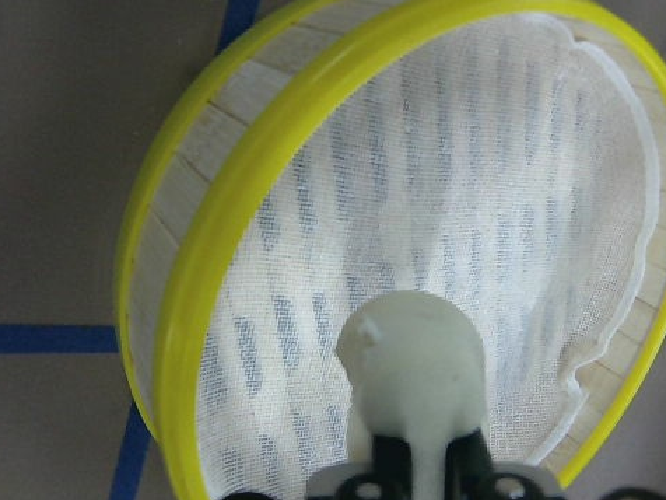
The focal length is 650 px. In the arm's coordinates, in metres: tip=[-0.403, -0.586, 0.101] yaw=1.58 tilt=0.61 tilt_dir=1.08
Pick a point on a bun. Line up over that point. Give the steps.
Bun: at (419, 363)
Where the gripper would land: (300, 313)
Gap right in the picture ≈ -0.003 m
Gap up in the picture ≈ 0.025 m, ignoring height (the point only appears below the landing spot because of the viewpoint)
Picture right, in the arm's axes = (cos(yaw), sin(yaw)) = (cos(1.58), sin(1.58)) = (-0.009, 1.000)
Picture up, in the arm's axes = (-sin(yaw), cos(yaw)) = (-1.000, -0.009)
Move = gap right × picture right + gap up × picture up = -0.003 × (-0.009, 1.000) + 0.025 × (-1.000, -0.009) = (-0.025, -0.003) m
Target = tip + move = (-0.403, -0.586) + (-0.025, -0.003) = (-0.428, -0.589) m
Distance to move = √((-0.025)² + (-0.003)²) = 0.025 m
Lined up already (within 0.02 m)? 0.025 ≥ 0.02, so no
